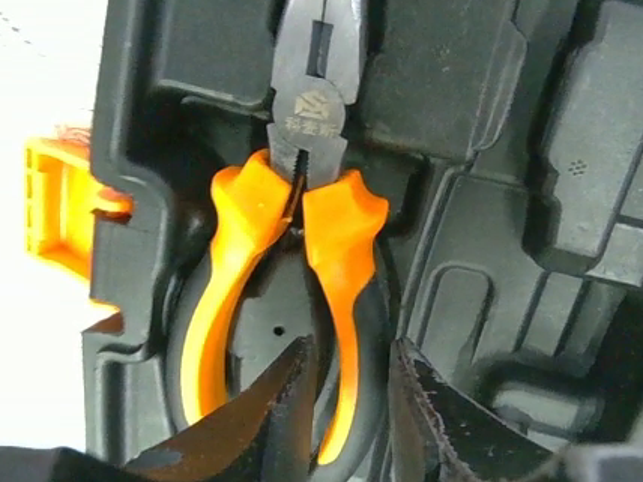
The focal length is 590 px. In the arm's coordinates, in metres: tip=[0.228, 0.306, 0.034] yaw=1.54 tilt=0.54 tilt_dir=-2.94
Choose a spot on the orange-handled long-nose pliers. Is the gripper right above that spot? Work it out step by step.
Orange-handled long-nose pliers: at (340, 224)
Going straight down, the gripper lands at: (351, 351)
Error right in the picture ≈ -0.001 m
Error up in the picture ≈ 0.036 m
Picture right, in the arm's axes = (cos(yaw), sin(yaw)) = (cos(1.54), sin(1.54)) = (0.031, 1.000)
Picture up, in the arm's axes = (-sin(yaw), cos(yaw)) = (-1.000, 0.031)
Move = error right · picture right + error up · picture up = -0.001 · (0.031, 1.000) + 0.036 · (-1.000, 0.031) = (-0.036, 0.000) m
Goal = tip + move = (0.228, 0.306) + (-0.036, 0.000) = (0.192, 0.306) m
Length of the move = √((-0.036)² + 0.000²) = 0.036 m
Lined up (within 0.02 m)? 0.036 ≥ 0.02, so no
